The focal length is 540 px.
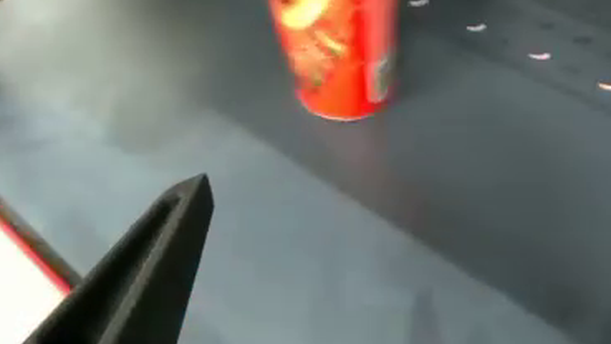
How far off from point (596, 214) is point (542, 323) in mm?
81

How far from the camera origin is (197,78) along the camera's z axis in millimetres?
432

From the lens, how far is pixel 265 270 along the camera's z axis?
33.1 centimetres

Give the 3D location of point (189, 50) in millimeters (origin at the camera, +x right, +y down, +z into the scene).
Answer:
(-89, -95, 452)

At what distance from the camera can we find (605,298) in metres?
0.28

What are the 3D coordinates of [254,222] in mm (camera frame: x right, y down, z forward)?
(-31, 33, 352)

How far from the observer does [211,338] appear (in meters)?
0.31

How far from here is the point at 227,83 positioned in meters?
0.42

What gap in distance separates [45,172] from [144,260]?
34.0 cm

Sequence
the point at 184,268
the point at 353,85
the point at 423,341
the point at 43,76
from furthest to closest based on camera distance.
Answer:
1. the point at 43,76
2. the point at 353,85
3. the point at 423,341
4. the point at 184,268

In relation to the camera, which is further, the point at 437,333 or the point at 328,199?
the point at 328,199

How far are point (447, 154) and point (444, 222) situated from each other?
5.2 cm

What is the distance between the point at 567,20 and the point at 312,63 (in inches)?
6.34

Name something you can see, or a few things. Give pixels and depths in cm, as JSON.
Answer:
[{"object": "upright can", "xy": [330, 14], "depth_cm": 30.3}]

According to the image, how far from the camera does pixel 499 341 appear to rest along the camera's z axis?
0.28 m

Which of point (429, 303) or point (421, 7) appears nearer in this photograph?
point (429, 303)

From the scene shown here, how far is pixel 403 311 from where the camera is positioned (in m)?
0.30

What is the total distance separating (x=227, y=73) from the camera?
1.413ft
